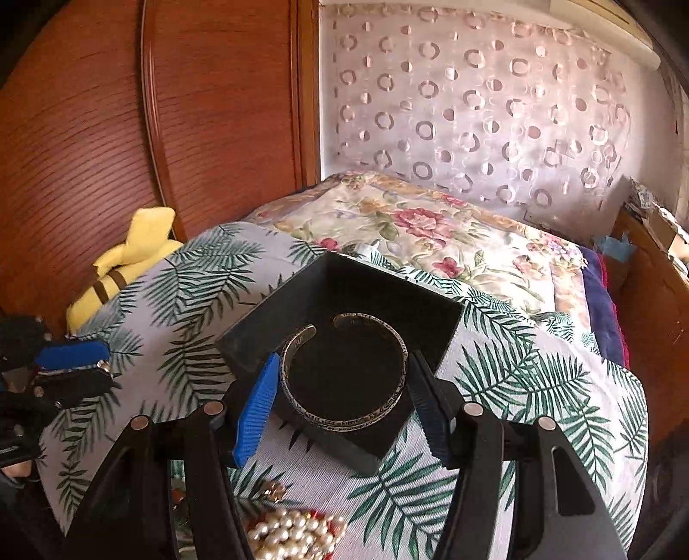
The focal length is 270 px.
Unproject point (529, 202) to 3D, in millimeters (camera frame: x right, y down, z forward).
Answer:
(1340, -632, 1486)

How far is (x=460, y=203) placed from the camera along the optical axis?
116.8cm

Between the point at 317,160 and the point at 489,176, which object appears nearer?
the point at 489,176

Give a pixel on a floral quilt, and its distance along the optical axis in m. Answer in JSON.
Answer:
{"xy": [431, 233], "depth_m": 0.939}

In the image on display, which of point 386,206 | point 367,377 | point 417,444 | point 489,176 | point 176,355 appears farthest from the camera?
point 489,176

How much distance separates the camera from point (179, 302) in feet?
0.880

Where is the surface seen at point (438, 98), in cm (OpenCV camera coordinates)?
(65.8, -132.8, 139.7)

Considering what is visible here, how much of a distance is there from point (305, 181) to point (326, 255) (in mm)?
1232

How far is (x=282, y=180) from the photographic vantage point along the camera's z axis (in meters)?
1.175

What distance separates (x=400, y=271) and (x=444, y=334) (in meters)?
0.485

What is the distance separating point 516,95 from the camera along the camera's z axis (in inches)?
42.79

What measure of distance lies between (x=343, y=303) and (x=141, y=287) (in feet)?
0.928

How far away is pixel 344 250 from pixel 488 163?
1.479 meters

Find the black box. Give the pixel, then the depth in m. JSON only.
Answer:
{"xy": [302, 310], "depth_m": 0.228}

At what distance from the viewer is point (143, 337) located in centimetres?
22.7

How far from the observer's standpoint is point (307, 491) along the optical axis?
0.442 feet

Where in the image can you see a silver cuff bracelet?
(345, 416)

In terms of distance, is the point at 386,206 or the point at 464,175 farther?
the point at 464,175

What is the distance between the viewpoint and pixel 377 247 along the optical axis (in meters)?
0.810

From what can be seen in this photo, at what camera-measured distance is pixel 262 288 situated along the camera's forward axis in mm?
284
